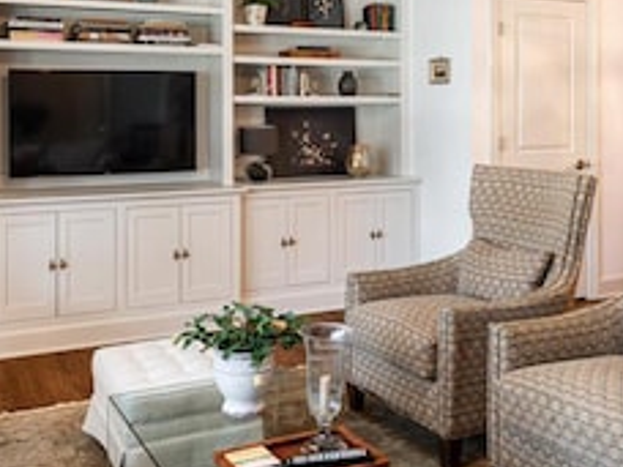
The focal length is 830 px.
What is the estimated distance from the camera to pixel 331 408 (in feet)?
7.38

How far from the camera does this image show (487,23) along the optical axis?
186 inches

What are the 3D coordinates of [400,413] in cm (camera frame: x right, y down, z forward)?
(35, 67, 331)

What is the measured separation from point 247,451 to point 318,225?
2.97 m

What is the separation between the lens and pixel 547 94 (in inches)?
198

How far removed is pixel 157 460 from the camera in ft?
7.32

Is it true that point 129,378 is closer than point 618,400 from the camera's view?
No

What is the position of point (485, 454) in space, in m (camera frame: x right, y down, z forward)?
(0.63, 0.77, 3.10)

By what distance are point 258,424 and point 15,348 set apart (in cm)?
240

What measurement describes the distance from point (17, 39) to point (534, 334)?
3.13m

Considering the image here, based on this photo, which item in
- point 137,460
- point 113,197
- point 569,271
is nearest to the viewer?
point 137,460

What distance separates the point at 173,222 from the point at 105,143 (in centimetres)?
60

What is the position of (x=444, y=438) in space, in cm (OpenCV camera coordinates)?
(46, 68, 297)

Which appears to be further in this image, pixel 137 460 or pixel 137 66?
pixel 137 66

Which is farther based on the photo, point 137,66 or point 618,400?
point 137,66

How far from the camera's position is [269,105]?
5149 millimetres

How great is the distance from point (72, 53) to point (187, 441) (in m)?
3.05

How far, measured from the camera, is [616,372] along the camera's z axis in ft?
8.07

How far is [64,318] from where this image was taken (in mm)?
4480

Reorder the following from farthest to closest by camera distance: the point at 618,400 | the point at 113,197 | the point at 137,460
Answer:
the point at 113,197
the point at 137,460
the point at 618,400

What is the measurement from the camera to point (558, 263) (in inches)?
127

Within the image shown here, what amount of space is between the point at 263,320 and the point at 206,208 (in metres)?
2.29

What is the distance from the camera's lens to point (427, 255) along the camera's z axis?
212 inches
